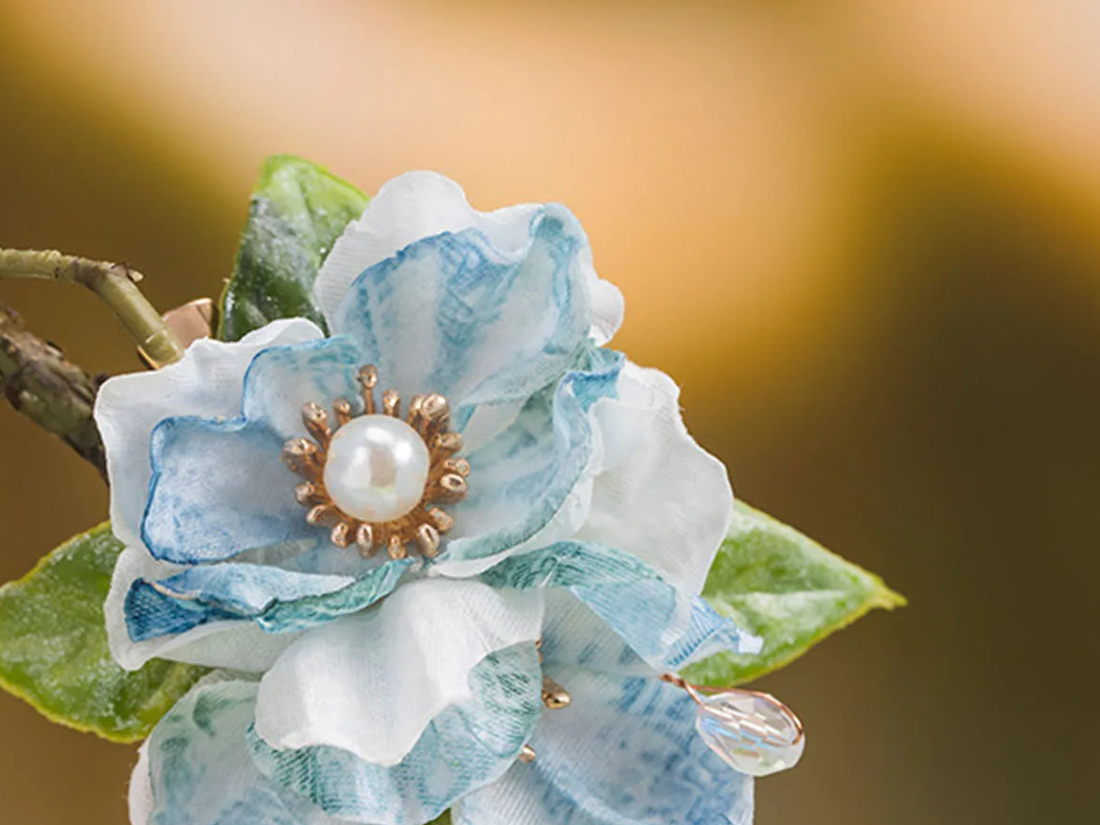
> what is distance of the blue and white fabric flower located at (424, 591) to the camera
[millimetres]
The blue and white fabric flower located at (424, 591) sits 177 millimetres from the camera.
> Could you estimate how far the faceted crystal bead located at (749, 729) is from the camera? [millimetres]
The faceted crystal bead located at (749, 729) appears at a camera distance of 181 millimetres.
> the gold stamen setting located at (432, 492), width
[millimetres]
A gripper closing on the gold stamen setting located at (432, 492) needs an opening of about 13 millimetres.
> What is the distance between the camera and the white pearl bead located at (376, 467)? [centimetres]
Looking through the camera, the white pearl bead located at (376, 467) is about 17.9 centimetres away.
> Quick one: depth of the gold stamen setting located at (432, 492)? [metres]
Seen from the camera, the gold stamen setting located at (432, 492) lies at a depth of 0.183 metres.
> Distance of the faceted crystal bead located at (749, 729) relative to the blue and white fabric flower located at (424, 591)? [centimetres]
As the crow flies, the blue and white fabric flower located at (424, 591) to the faceted crystal bead located at (749, 729) is 2.5 centimetres.
